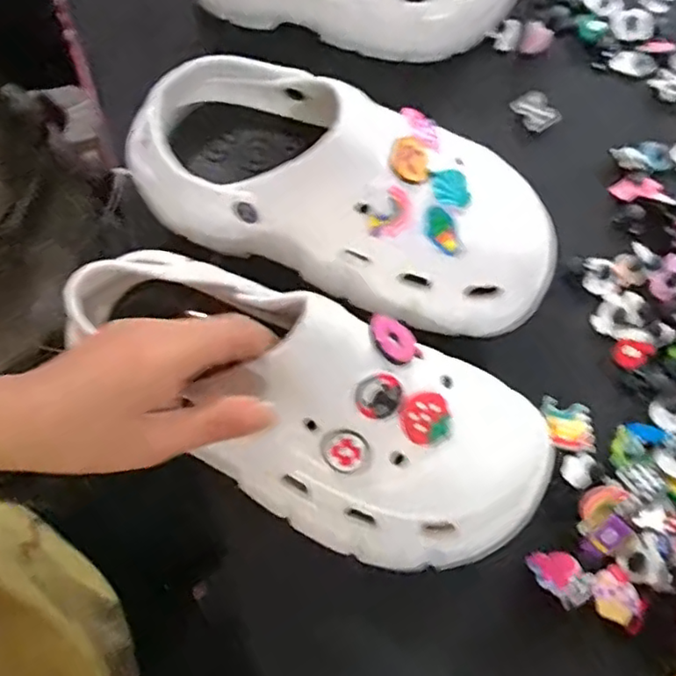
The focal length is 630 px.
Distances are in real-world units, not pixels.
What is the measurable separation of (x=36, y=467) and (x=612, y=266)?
36.6 cm

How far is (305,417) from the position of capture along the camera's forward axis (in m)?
0.31

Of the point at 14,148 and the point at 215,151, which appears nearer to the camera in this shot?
the point at 215,151

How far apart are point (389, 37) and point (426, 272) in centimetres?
20.9

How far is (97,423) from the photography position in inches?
10.49

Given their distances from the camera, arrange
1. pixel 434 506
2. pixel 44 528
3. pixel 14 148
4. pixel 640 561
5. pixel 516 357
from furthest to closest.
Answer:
pixel 14 148
pixel 44 528
pixel 516 357
pixel 640 561
pixel 434 506

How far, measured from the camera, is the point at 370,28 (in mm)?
458

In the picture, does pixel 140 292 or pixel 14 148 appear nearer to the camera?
pixel 140 292

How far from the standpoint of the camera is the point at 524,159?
0.45 meters

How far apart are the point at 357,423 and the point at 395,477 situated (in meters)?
0.03

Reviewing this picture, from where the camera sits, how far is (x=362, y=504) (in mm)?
316

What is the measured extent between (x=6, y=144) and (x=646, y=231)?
0.72 metres

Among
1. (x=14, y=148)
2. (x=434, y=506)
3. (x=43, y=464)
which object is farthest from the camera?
(x=14, y=148)

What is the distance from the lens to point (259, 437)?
1.059ft

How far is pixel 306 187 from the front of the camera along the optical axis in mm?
346

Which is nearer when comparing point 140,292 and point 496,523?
point 496,523

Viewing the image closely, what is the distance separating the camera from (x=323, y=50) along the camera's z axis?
49.3cm

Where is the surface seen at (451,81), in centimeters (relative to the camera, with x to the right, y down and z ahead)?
(8.6, -19.4, 47.6)

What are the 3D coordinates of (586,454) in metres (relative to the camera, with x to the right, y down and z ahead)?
(0.152, 0.071, 0.386)

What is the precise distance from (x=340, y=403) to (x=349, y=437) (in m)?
0.02

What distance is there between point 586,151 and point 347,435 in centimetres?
29.6

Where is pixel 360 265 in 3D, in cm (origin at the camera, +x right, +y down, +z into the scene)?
(1.3, -4.2, 36.9)

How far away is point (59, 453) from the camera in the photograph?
0.27 metres
